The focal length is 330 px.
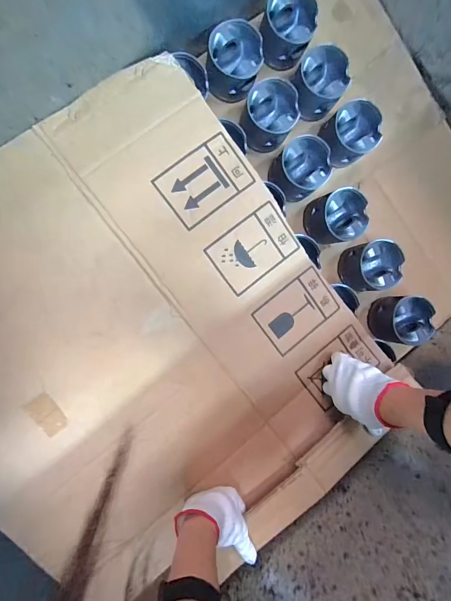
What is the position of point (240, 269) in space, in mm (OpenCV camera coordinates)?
(24, -49, 512)

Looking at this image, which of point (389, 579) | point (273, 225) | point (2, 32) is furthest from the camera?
point (273, 225)

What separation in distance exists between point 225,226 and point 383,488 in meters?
0.440

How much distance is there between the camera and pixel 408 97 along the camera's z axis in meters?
0.644

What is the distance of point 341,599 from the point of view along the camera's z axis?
1.246 ft

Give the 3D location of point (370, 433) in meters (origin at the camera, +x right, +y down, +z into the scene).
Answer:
(0.229, 0.210, 0.519)

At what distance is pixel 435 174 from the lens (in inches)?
26.48

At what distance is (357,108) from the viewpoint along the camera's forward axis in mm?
551

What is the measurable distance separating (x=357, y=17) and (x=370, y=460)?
0.798m

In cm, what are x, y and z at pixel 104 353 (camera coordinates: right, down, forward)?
(-17.6, 7.6, 47.5)

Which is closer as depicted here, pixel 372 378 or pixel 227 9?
pixel 372 378

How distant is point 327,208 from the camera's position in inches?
21.96

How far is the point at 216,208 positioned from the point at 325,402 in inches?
14.25

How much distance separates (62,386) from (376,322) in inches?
21.62

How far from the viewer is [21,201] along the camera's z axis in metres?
0.453

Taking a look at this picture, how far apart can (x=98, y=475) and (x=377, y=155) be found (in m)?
0.743

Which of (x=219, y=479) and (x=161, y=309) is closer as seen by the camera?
(x=161, y=309)

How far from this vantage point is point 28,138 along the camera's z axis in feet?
1.514

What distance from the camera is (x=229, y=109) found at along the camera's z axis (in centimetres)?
59.0

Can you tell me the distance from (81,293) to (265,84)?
0.437 metres

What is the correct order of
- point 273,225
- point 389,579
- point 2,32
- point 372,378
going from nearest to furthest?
point 2,32 → point 389,579 → point 372,378 → point 273,225

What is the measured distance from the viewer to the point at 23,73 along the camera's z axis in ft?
1.242

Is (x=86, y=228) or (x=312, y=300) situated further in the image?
(x=312, y=300)
